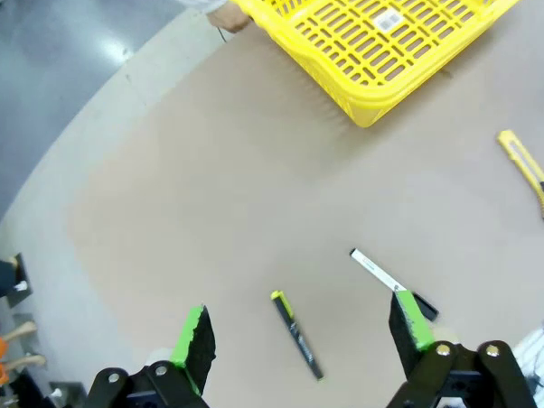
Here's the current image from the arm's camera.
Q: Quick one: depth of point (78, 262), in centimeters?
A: Approximately 152.9 cm
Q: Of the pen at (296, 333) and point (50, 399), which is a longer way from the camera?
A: Point (50, 399)
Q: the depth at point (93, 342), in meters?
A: Approximately 1.486 m
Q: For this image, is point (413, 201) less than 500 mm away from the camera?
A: Yes
